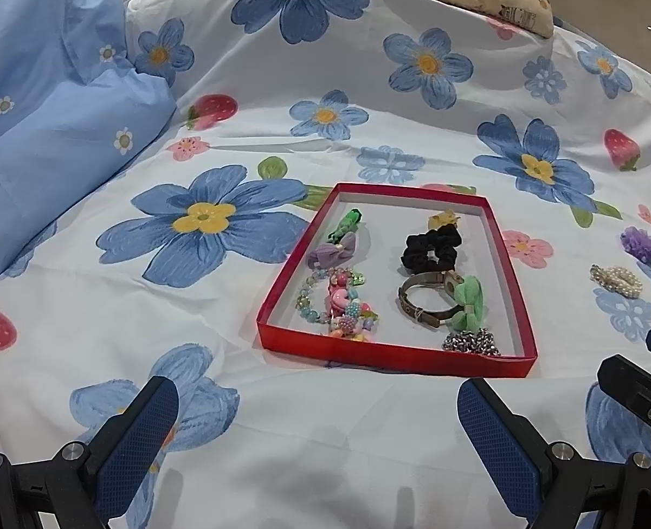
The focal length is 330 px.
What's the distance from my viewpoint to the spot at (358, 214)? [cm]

about 38.0 cm

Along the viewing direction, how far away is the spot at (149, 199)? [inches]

about 17.4 in

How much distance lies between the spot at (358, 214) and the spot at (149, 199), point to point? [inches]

about 12.1 in

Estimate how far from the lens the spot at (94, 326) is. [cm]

about 24.6 cm

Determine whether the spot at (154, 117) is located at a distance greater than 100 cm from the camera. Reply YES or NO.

NO

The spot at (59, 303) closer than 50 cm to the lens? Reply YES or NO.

YES

